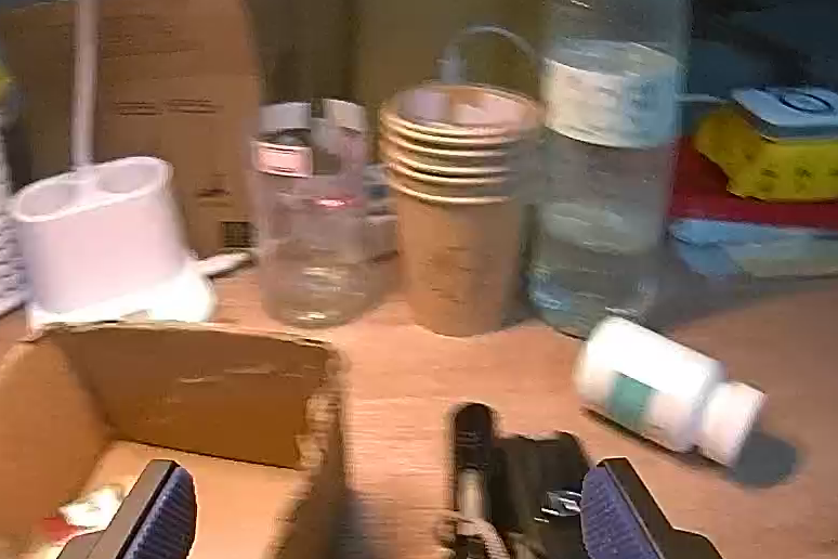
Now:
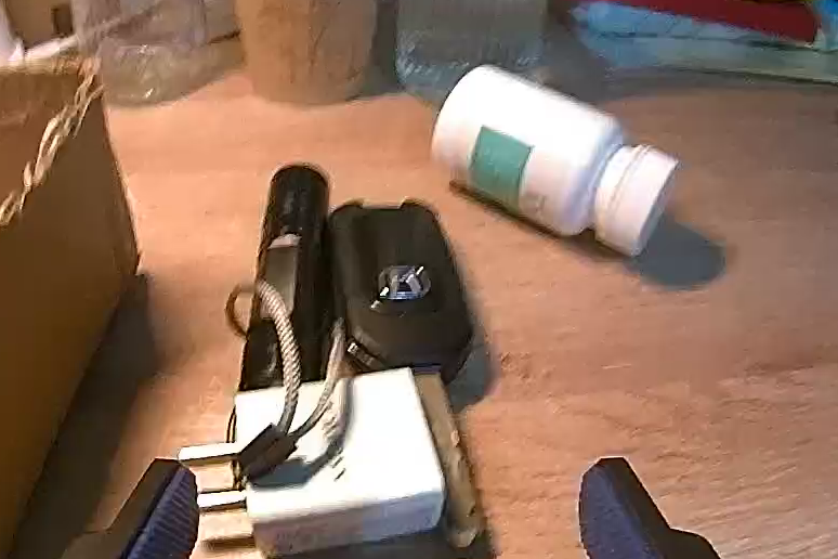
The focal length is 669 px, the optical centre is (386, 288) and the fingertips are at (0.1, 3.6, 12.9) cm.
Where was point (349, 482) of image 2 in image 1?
out of view
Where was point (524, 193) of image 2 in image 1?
[647, 423]
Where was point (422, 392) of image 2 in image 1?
out of view
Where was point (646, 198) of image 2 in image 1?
[740, 421]
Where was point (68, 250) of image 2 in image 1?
[324, 492]
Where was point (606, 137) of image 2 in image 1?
[711, 377]
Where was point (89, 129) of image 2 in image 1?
[339, 403]
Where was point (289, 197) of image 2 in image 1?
[473, 435]
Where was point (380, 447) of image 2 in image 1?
out of view
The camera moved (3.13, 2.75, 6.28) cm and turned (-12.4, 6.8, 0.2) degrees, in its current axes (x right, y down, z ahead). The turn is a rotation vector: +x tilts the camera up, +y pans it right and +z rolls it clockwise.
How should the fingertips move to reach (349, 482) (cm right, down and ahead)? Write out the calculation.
In image 1: out of view, so can't triangulate
Depth ≈ 13.3 cm
Right of the camera ≈ -0.8 cm
Down from the camera ≈ 4.0 cm
Offset = (right, down, depth) - fingertips = (-0.8, 4.0, 13.3) - (0.1, 3.6, 12.9) = (-0.9, 0.4, 0.4) cm
Between the fingers? yes
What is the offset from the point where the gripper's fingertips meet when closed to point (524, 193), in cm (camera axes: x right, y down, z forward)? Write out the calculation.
In image 1: (647, 423)
Lens distortion: too large to triangulate
Depth ≈ 20.5 cm
Right of the camera = (x - centre x) · depth / focal length = (524 - 386) · 20.5 / 669 = 4.2 cm
Down from the camera = (y - centre y) · depth / focal length = (193 - 288) · 20.5 / 669 = -2.9 cm
Offset = (right, down, depth) - fingertips = (4.2, -2.9, 20.5) - (0.1, 3.6, 12.9) = (4.1, -6.5, 7.6) cm
Between the fingers? no
